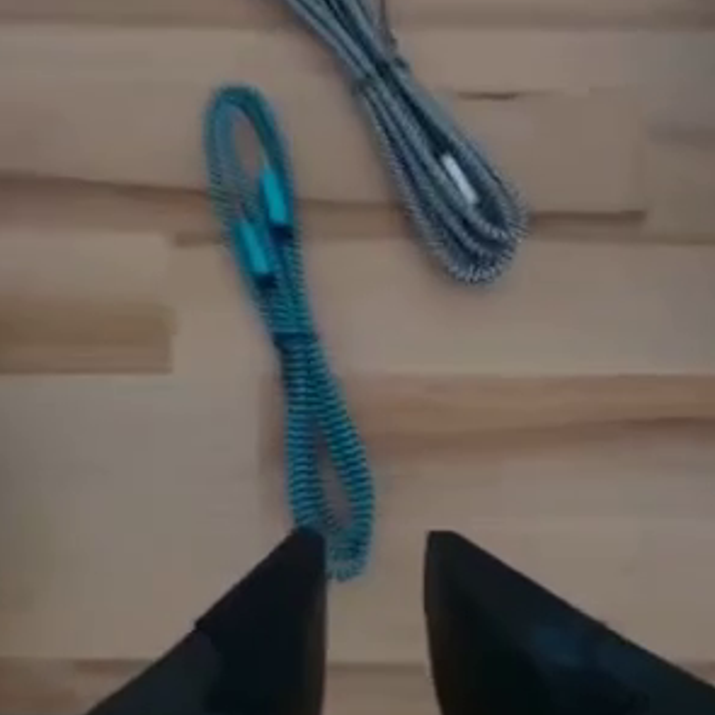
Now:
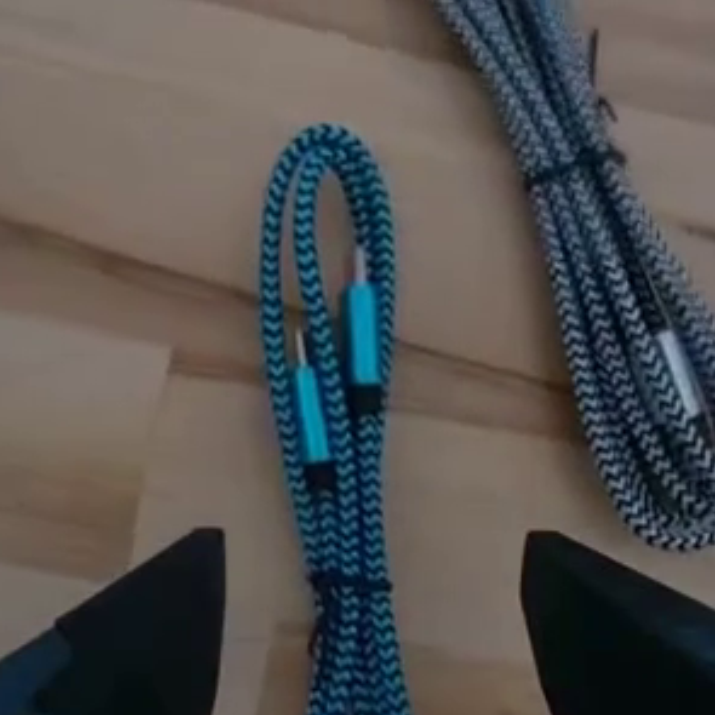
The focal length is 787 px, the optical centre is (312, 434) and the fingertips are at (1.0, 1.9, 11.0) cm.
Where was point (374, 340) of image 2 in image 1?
[282, 201]
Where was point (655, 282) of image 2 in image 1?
[437, 131]
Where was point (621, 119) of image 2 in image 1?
[400, 42]
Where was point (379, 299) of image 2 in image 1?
[282, 177]
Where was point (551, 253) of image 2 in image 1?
[377, 128]
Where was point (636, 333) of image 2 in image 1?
[431, 163]
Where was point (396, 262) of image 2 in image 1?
[289, 155]
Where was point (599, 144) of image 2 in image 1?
[388, 59]
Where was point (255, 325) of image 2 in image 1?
[213, 209]
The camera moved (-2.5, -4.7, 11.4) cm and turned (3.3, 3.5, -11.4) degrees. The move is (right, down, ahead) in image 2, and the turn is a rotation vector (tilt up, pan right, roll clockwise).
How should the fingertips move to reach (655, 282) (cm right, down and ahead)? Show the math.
Same point in image 1: (437, 131)
Lens distortion: small
With the camera's turn undone = (437, 131) rotated by (-3.3, -3.5, 11.4) degrees = (438, 209)
Disparity in x = 438 - 655 = -217 px
Pixels from centre = 438 - 312 = 126 px
Depth = (focal length * move right - pixels from centre * move ahead) / disparity = (787 * (-2.5) - 126 * 11.4) / (-217) = (-1967.5 - 1436.4) / (-217) = -3403.9 / (-217) = 15.7 cm
Right of the camera = (x - centre x) * depth / focal length = (655 - 312) * 15.7 / 787 = 6.8 cm
Down from the camera = (y - centre y) * depth / focal length = (282 - 434) * 15.7 / 787 = -3.0 cm
From the fingertips = (right, down, depth) - fingertips = (6.8, -3.0, 15.7) - (1.0, 1.9, 11.0) = (5.8, -4.9, 4.7) cm
Would the fingertips close on that exact spot? no
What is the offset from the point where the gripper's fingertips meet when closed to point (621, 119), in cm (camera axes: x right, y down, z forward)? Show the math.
Same point in image 1: (400, 42)
Lens distortion: small
With the camera's turn undone = (400, 42) rotated by (-3.3, -3.5, 11.4) degrees = (419, 119)
Disparity in x = 419 - 621 = -202 px
Pixels from centre = 419 - 312 = 107 px
Depth = (focal length * move right - pixels from centre * move ahead) / disparity = (787 * (-2.5) - 107 * 11.4) / (-202) = (-1967.5 - 1219.8) / (-202) = -3187.3 / (-202) = 15.8 cm
Right of the camera = (x - centre x) * depth / focal length = (621 - 312) * 15.8 / 787 = 6.2 cm
Down from the camera = (y - centre y) * depth / focal length = (119 - 434) * 15.8 / 787 = -6.3 cm
From the fingertips = (right, down, depth) - fingertips = (6.2, -6.3, 15.8) - (1.0, 1.9, 11.0) = (5.2, -8.2, 4.8) cm
Would the fingertips close on that exact spot? no
